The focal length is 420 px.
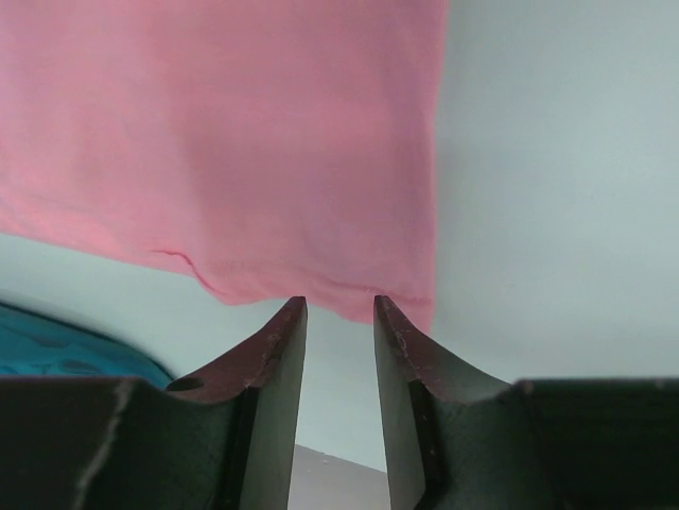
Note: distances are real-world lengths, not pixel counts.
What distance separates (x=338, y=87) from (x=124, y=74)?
80 mm

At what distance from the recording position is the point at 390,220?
0.510 ft

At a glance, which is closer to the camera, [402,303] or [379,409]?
[402,303]

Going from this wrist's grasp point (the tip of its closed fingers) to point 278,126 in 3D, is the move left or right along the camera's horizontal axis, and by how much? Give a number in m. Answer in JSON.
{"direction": "left", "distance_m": 0.020}

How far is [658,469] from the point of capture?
0.099ft

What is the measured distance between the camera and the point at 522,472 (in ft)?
0.11

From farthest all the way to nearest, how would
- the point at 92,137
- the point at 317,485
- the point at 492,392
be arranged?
the point at 317,485
the point at 92,137
the point at 492,392

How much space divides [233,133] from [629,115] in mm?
121

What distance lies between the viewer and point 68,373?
317 mm

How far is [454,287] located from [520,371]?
0.209 ft

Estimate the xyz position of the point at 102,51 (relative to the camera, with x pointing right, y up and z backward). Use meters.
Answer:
(-0.083, 0.071, -0.142)

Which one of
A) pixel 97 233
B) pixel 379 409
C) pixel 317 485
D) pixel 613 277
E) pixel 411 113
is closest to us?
pixel 411 113

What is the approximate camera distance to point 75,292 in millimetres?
303

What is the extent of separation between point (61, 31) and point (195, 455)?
0.16 metres

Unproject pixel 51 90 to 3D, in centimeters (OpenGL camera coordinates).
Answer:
(-11.7, 6.7, -16.4)

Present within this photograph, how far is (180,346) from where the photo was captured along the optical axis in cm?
31.1

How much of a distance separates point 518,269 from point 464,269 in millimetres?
20

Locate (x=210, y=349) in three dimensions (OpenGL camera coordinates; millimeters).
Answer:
(-95, -65, -298)

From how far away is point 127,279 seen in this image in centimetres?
26.3

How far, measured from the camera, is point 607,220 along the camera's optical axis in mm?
130

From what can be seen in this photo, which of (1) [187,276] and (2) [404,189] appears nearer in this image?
(2) [404,189]

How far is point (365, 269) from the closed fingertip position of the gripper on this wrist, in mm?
33

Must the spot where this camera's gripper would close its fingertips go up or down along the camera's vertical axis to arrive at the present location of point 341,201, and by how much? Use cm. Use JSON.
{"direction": "up", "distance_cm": 3.9}

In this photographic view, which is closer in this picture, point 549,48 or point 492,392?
point 492,392

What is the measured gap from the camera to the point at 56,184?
0.688 ft

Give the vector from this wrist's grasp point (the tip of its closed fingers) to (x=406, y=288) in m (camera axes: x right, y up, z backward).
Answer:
(0.029, 0.005, -0.030)

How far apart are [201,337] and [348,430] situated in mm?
136
